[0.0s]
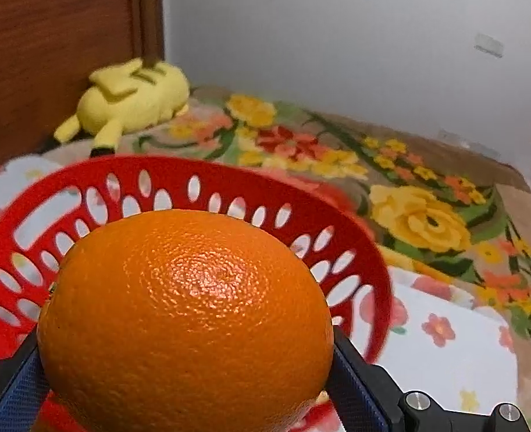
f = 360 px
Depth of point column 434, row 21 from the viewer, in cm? 151.7
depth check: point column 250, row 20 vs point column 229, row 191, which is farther point column 250, row 20
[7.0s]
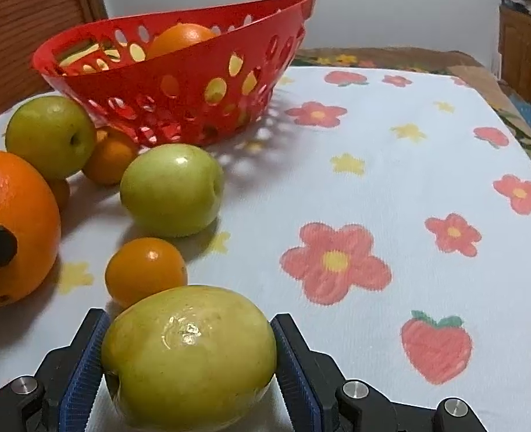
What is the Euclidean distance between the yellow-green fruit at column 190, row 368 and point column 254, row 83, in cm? 19.5
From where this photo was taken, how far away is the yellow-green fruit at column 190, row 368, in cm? 8.1
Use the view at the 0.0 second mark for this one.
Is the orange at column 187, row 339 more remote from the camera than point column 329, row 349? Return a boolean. False
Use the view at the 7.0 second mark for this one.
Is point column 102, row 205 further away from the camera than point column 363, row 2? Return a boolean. False
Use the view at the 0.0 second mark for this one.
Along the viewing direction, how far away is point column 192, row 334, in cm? 7.5
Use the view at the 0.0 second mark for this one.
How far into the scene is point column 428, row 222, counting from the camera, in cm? 88.4
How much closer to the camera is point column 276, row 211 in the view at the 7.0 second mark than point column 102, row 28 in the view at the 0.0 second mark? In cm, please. 72.7
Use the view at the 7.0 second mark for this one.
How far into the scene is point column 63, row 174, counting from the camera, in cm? 19.1
